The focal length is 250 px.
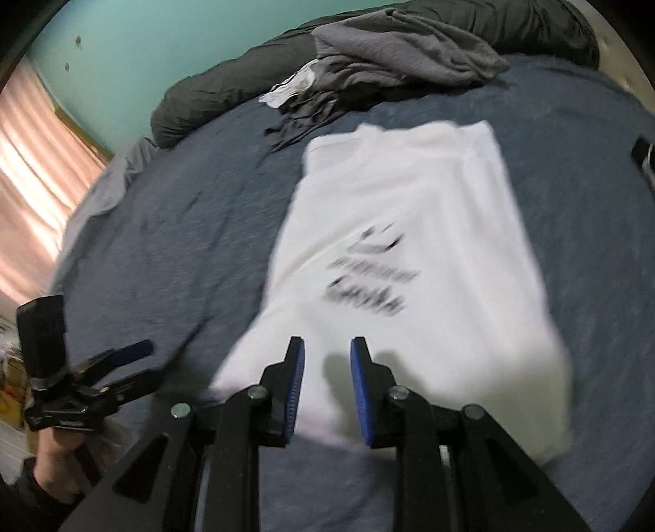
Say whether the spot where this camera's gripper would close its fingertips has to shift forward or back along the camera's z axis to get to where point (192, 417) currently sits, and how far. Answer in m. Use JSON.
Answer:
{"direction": "back", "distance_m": 0.072}

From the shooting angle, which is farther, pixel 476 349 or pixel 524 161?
pixel 524 161

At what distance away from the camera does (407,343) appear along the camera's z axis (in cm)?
13.1

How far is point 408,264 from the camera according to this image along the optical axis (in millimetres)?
153

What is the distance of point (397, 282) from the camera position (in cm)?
15.0

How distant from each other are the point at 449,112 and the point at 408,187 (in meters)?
0.191

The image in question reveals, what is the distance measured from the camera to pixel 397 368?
0.126 m

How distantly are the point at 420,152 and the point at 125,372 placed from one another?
43.8 centimetres

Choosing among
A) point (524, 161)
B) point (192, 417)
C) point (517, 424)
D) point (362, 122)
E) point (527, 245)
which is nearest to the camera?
point (192, 417)

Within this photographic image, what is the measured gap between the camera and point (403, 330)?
13.5 centimetres

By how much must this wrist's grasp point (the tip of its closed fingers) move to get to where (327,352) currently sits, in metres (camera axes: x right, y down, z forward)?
(0.000, 0.006, 0.014)

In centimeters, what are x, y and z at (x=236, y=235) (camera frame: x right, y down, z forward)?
(-10.1, -4.9, 26.7)

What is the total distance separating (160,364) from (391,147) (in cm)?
32.9

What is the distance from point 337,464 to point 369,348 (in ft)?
0.254

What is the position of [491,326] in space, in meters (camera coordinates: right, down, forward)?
(0.091, 0.026, 0.115)

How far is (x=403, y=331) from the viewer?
0.442 feet

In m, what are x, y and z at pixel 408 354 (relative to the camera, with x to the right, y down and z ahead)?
(0.044, 0.041, 0.127)

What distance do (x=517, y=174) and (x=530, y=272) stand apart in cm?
11.6

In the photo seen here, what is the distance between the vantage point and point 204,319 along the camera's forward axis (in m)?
0.224

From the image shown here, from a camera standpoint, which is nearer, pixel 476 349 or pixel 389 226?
pixel 476 349

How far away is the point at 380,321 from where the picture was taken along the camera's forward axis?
0.142 m

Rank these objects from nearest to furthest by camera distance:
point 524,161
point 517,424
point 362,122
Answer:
point 517,424 < point 524,161 < point 362,122

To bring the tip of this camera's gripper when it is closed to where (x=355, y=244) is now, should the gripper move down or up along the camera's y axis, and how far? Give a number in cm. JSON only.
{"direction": "up", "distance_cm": 6.1}

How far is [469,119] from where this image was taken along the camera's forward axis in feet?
0.754

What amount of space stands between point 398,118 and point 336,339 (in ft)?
0.989

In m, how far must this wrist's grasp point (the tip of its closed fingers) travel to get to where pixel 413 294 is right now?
0.059
